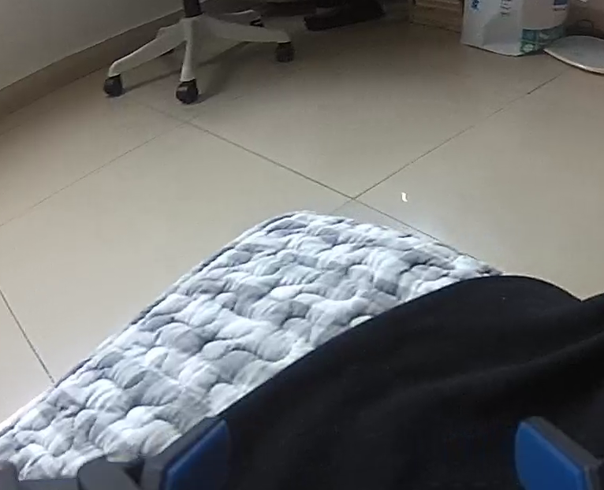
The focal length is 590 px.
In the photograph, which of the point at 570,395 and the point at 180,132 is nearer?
the point at 570,395

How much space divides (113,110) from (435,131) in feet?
3.037

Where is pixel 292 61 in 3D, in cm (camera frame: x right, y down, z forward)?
(-3.5, -54.1, 168.0)

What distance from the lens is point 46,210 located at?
1.234 meters

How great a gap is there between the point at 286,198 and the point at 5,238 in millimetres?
628

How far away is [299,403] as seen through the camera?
0.223 metres

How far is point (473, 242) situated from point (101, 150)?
94.9 cm

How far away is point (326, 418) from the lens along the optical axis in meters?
0.213

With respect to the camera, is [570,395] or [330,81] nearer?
[570,395]

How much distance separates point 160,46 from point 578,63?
120.2 centimetres

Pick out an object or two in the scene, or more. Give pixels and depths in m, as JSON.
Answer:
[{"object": "grey pebble-pattern quilt", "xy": [254, 319], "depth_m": 0.276}]

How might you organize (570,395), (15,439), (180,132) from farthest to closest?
(180,132) > (15,439) > (570,395)

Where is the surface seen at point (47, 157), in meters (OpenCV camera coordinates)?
(-0.677, -0.239, 1.456)

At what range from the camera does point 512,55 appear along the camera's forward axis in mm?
1539

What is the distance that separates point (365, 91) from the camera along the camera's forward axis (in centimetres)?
143.5

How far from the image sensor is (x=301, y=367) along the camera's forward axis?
23.5 cm

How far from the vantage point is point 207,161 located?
4.143 ft

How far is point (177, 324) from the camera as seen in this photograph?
0.286 m
